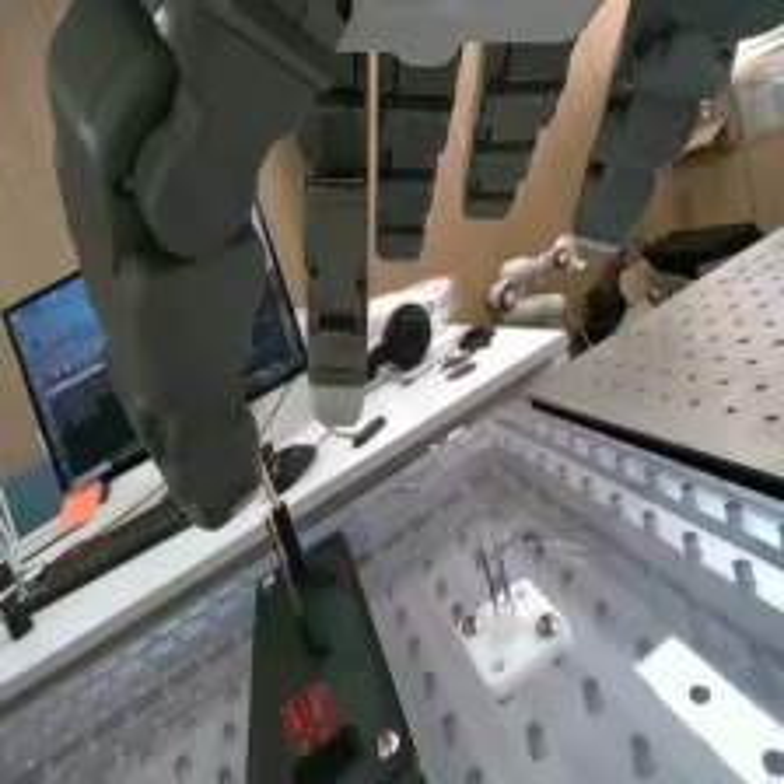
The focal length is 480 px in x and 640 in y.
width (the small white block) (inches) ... 1.5
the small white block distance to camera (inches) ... 7.9
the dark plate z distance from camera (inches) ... 10.5
